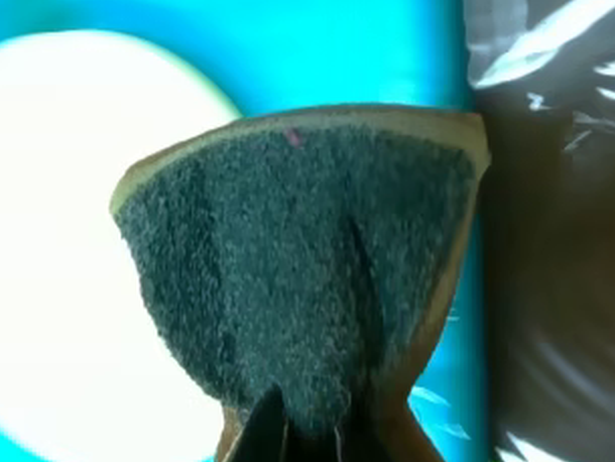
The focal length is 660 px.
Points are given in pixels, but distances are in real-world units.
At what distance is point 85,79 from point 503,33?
17.2 centimetres

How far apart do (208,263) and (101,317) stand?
20.4 centimetres

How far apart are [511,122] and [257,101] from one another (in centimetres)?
9.4

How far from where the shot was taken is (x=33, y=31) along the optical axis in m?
0.28

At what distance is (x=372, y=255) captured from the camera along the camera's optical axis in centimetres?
10.4

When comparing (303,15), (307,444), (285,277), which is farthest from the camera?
(303,15)

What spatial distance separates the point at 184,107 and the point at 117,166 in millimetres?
42

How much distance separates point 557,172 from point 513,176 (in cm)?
1.4

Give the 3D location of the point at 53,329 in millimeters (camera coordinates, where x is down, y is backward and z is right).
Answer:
(46, -308, -118)

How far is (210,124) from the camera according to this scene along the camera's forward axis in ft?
0.84

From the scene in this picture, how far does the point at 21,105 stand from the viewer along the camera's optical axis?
0.29 m

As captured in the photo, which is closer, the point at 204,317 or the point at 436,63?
the point at 204,317

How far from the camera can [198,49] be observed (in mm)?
254

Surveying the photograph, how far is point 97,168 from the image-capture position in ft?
0.93

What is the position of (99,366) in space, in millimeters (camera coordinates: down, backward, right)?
(61, -301, -94)

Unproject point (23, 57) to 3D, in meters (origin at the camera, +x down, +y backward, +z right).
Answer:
(-0.078, -0.287, -0.127)

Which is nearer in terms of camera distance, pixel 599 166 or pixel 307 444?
pixel 307 444

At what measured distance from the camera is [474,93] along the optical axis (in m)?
0.22

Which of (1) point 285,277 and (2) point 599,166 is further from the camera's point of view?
(2) point 599,166

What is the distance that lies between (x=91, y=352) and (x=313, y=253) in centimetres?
22.6

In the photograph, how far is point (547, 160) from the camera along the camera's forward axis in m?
0.21

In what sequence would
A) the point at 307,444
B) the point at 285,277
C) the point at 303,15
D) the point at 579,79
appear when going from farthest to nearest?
1. the point at 303,15
2. the point at 579,79
3. the point at 285,277
4. the point at 307,444

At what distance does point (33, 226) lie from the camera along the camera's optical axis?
302mm
